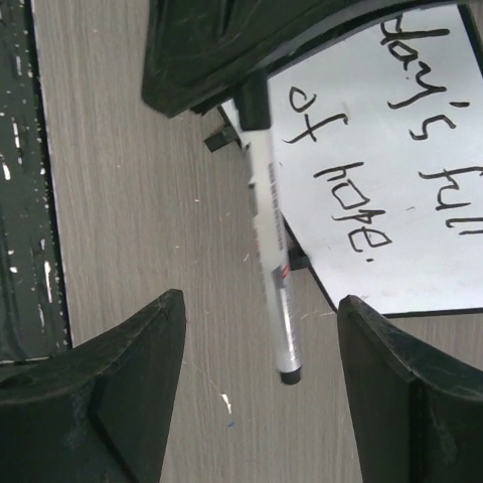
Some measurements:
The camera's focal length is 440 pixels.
(1) Rotate the picture 90 degrees clockwise: which edge, bottom or top, is the whiteboard at (412, 216) now closer to?
Solution: Bottom.
(2) Could the gripper sweep through the whole left half of the photo and hit the part of the whiteboard at (412, 216)?
Solution: No.
